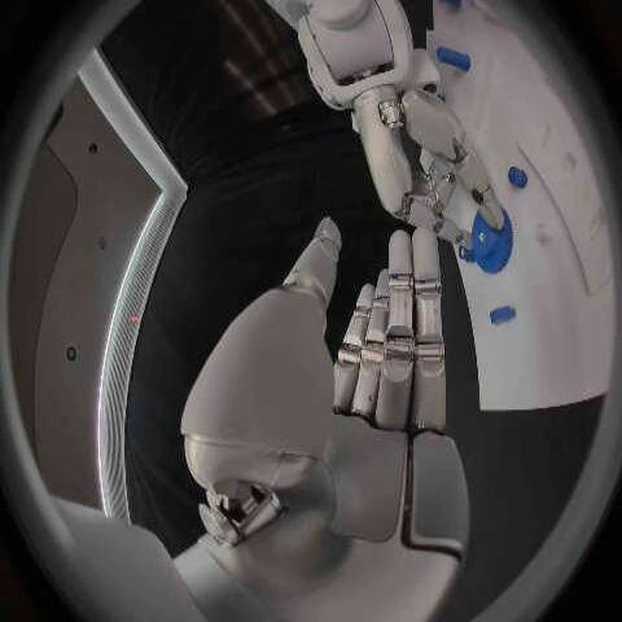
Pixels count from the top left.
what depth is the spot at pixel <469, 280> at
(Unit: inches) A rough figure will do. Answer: It's 7 inches away.
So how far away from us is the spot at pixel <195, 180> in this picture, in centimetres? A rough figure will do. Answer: Maybe 128 centimetres.
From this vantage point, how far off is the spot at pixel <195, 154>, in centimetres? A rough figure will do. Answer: Maybe 111 centimetres.
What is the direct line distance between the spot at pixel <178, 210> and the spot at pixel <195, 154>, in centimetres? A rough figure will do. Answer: That's roughly 43 centimetres.
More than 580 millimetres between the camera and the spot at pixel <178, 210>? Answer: Yep.
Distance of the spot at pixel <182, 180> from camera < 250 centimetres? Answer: Yep.
